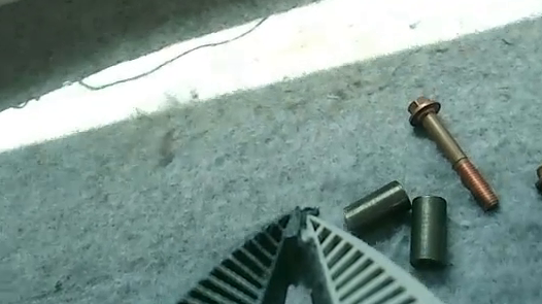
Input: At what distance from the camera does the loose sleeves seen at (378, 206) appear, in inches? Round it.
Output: Approximately 10 in.
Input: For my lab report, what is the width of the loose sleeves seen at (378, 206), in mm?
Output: 17 mm or so.
